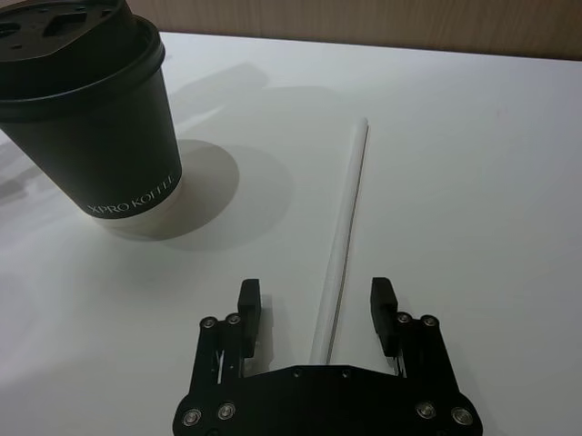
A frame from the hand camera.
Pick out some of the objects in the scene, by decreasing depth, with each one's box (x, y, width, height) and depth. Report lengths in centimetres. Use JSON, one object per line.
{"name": "white straw", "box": [310, 118, 58, 247], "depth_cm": 16.5}
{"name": "black coffee cup", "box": [0, 0, 182, 220], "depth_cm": 13.9}

